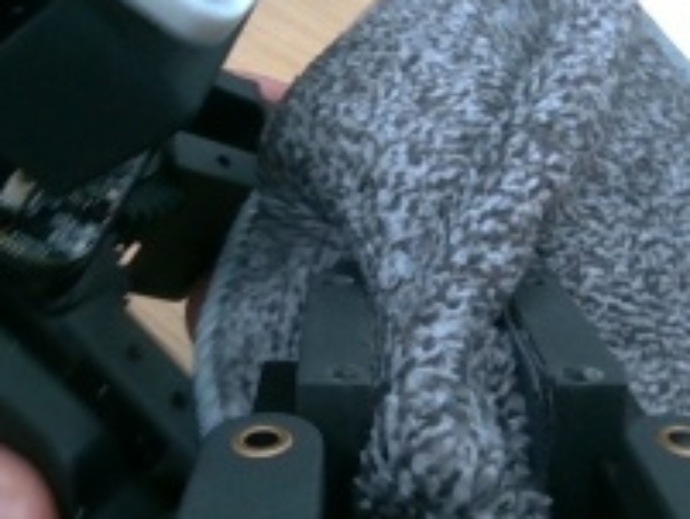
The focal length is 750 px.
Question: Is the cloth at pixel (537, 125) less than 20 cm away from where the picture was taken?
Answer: Yes

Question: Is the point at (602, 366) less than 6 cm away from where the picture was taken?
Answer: No

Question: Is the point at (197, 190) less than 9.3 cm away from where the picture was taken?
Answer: No

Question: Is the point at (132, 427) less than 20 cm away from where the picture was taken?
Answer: Yes

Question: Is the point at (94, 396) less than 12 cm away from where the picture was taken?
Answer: Yes

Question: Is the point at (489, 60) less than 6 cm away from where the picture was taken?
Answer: No

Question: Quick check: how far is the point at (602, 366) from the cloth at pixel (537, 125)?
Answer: My estimate is 4.4 cm.

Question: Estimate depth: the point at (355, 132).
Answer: Maybe 12.7 cm.

